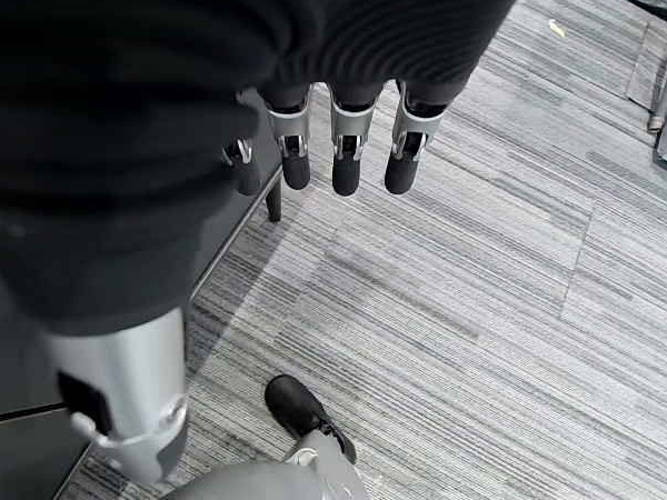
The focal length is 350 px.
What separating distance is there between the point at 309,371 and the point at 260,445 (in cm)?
14.1

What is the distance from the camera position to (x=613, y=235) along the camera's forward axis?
0.778 m

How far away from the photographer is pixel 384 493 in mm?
562

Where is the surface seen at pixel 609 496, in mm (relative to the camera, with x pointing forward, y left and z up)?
(597, -473, -422)

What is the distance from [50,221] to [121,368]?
41 mm

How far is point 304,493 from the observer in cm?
24.5

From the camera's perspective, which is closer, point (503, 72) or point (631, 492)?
point (631, 492)

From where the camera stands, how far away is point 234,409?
576 millimetres

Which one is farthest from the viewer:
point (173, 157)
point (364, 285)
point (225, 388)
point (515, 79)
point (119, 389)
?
point (515, 79)

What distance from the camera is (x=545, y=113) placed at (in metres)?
0.867

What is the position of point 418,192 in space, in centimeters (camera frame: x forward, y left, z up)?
(75.5, -17.7, 12.0)

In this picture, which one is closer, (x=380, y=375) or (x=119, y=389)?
(x=119, y=389)

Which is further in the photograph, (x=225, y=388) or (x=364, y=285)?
(x=364, y=285)

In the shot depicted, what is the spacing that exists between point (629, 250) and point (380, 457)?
2.206ft

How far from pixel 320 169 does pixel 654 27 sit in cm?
106.1

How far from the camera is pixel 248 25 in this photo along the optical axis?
2.09 inches

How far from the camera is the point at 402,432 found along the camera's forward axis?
59.4cm

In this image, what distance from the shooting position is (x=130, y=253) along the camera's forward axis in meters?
0.061

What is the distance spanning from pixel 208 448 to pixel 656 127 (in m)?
1.202

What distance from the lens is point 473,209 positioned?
757mm

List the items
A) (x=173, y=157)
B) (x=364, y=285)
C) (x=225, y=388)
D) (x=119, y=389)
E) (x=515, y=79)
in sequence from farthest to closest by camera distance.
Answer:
(x=515, y=79) → (x=364, y=285) → (x=225, y=388) → (x=119, y=389) → (x=173, y=157)

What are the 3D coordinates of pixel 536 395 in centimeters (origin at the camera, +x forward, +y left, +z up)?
(64.2, -36.5, -26.3)

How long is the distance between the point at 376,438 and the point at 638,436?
481 mm
